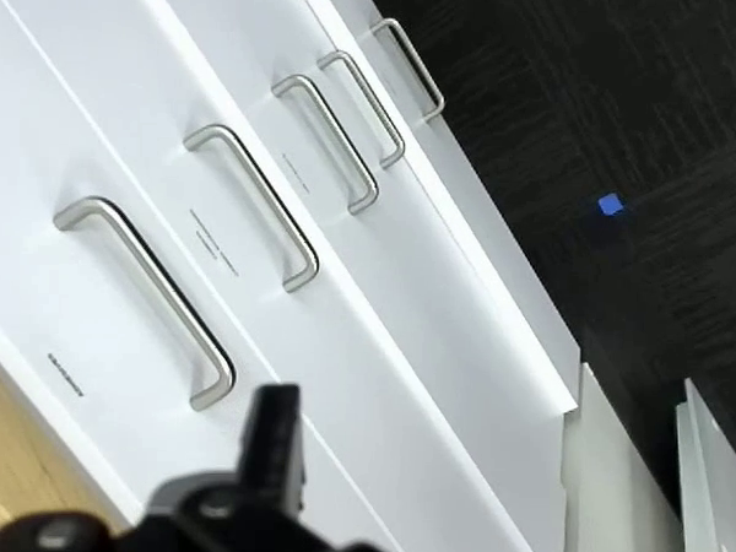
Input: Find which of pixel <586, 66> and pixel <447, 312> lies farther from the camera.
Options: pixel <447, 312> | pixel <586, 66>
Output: pixel <586, 66>
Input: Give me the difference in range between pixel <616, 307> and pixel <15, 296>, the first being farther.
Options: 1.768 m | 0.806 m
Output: 0.806 m
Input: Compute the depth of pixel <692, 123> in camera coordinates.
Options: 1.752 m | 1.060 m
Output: 1.060 m
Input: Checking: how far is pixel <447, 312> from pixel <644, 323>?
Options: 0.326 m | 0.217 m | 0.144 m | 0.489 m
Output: 0.489 m
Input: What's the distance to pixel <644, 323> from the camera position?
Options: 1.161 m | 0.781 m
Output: 1.161 m
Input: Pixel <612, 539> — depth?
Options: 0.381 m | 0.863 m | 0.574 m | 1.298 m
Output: 0.863 m
